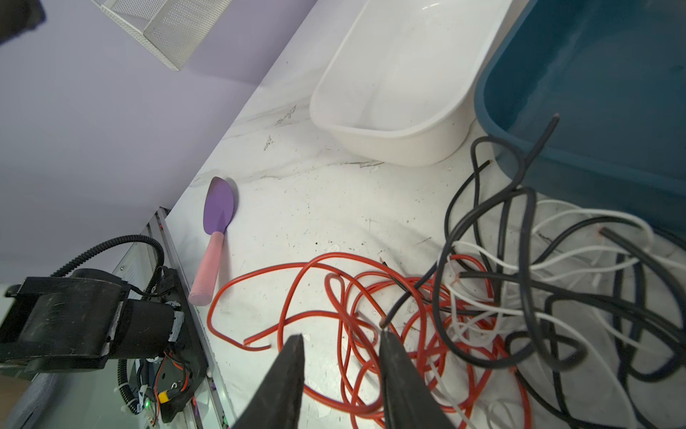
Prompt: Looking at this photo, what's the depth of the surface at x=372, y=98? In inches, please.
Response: 12.1 inches

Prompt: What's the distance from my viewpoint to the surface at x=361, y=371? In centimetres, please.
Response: 18.6 centimetres

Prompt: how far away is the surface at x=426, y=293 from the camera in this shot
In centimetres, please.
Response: 18.3 centimetres

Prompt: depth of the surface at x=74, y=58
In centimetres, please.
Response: 38.2 centimetres

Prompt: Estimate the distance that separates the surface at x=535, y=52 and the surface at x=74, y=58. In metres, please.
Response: 0.615 metres

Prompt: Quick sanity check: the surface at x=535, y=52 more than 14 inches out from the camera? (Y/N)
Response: N

